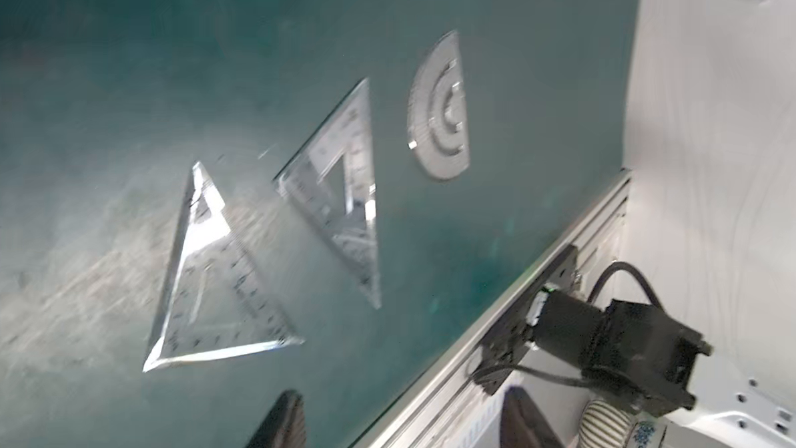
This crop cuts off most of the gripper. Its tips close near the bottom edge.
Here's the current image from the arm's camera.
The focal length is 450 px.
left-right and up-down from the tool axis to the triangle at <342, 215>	Left 1.2 inches and down 1.9 inches.
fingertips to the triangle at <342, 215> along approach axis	5.9 inches.
